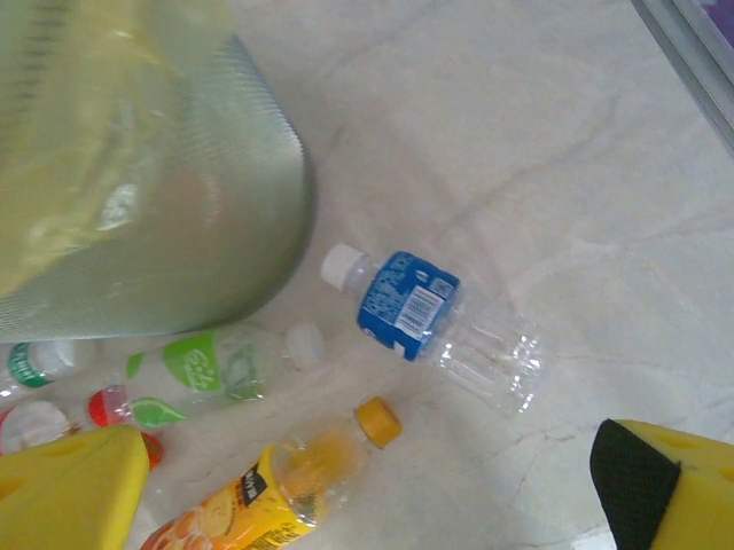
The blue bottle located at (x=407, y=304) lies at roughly 0.278 m from the camera.
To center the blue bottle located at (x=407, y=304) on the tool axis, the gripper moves 0.026 m to the right and 0.066 m down.
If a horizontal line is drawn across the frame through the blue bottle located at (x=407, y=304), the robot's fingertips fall below it.
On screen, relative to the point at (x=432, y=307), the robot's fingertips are lower.
